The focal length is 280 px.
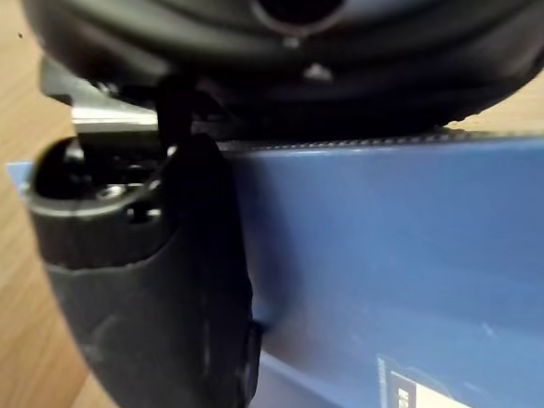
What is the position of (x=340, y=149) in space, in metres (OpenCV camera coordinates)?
(0.014, -0.011, 0.057)

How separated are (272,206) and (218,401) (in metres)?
0.052

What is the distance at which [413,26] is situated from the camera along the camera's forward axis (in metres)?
0.044

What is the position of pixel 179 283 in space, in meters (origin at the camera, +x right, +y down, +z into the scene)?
(-0.019, 0.017, 0.058)

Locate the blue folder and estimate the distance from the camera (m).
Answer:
(391, 256), 0.061 m

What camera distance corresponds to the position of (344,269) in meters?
0.069

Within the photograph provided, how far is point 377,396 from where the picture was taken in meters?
0.080

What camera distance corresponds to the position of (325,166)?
0.060m

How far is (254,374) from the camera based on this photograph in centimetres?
8.5

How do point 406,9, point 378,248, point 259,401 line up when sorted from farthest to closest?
1. point 259,401
2. point 378,248
3. point 406,9

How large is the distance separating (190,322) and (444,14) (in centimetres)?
7.2

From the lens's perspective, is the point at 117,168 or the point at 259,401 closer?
the point at 117,168

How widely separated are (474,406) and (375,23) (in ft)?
0.275

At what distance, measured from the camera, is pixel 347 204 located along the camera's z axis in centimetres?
6.2

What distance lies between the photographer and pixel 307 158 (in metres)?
0.061

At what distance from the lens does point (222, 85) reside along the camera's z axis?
2.10 inches

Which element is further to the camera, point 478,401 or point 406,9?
point 478,401

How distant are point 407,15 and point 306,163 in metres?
0.030
